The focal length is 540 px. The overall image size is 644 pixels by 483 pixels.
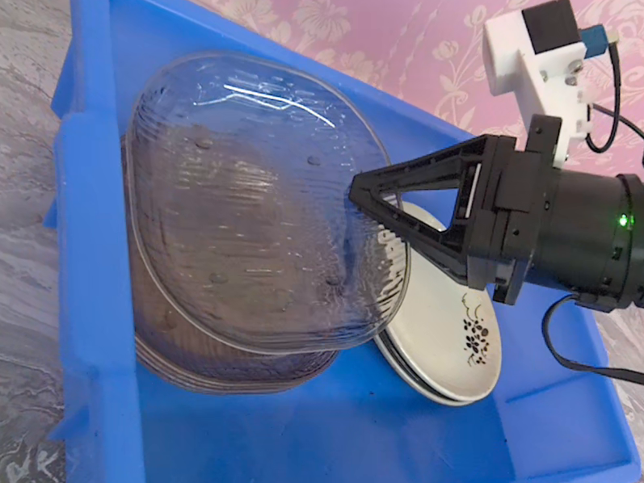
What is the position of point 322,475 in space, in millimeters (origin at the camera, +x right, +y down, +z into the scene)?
(0, 129, 307)

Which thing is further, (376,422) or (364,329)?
(376,422)

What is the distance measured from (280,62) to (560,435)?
0.318 metres

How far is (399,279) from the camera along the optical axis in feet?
1.116

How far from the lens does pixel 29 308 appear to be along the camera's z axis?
259 millimetres

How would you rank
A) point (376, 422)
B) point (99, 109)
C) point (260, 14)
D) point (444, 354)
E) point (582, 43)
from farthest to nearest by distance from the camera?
point (260, 14)
point (444, 354)
point (376, 422)
point (582, 43)
point (99, 109)

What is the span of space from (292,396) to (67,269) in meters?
0.174

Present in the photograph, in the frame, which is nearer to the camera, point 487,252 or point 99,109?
point 99,109

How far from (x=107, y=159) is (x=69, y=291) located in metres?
0.052

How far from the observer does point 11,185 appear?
0.282 metres

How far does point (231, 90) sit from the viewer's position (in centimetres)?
29.5

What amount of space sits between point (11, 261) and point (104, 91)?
0.101m

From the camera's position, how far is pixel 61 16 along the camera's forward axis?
0.349 meters

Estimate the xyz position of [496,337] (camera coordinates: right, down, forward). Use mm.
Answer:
(143, 75, 435)

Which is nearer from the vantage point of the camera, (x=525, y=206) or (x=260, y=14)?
(x=525, y=206)

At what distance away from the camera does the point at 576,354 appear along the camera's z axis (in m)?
0.401

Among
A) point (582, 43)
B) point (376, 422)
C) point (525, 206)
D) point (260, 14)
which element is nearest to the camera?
point (525, 206)

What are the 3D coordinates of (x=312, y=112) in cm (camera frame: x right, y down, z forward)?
(-0.5, -6.6, 31.9)

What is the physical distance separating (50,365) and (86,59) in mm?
127

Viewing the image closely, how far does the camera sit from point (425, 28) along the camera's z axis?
0.511m

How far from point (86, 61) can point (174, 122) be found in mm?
63

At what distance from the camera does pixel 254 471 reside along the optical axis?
28.2cm

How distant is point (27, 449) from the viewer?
0.231 meters
